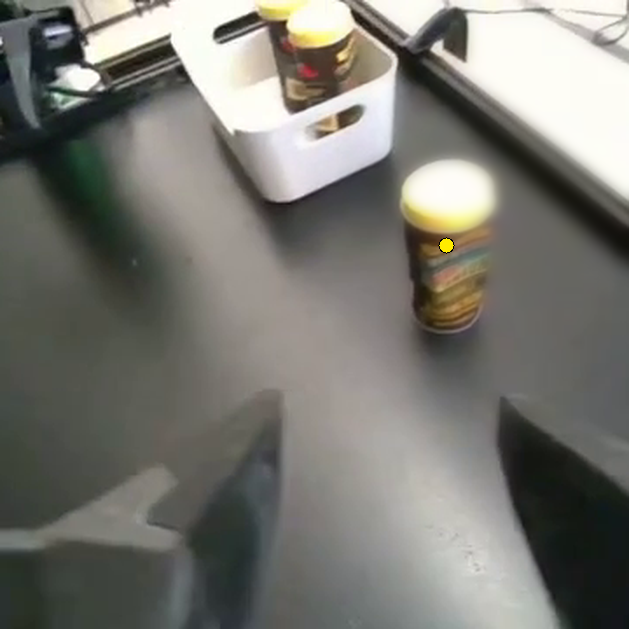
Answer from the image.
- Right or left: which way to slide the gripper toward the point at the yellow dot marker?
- Right.
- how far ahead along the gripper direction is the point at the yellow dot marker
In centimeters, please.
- 22.5 centimetres.
